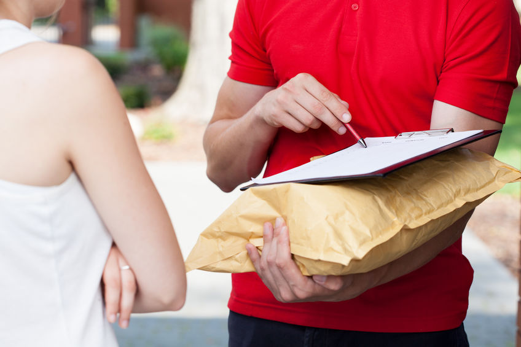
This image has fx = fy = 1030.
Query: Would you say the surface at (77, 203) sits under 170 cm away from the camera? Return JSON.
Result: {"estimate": true}
